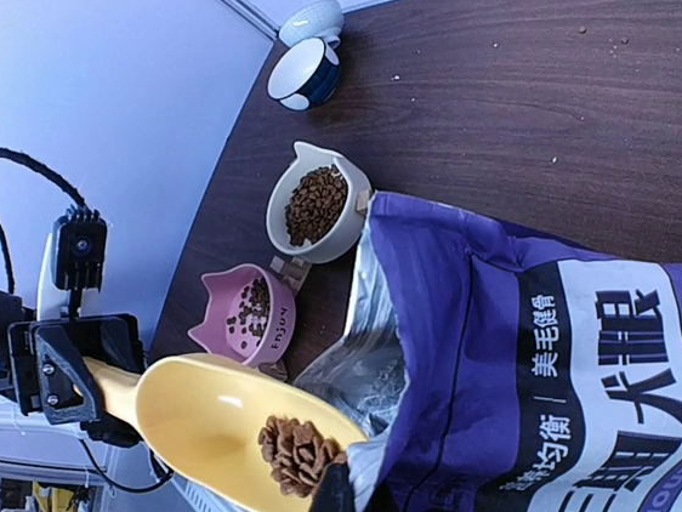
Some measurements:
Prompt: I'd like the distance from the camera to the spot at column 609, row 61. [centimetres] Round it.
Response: About 33cm.

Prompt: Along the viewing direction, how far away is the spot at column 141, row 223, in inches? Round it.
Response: Estimated at 28in.

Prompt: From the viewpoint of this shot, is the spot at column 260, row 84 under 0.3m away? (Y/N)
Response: N

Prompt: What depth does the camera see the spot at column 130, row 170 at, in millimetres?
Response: Roughly 668mm.

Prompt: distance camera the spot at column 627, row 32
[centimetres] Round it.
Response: Maybe 32cm.

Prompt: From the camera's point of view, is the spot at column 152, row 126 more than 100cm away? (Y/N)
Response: N

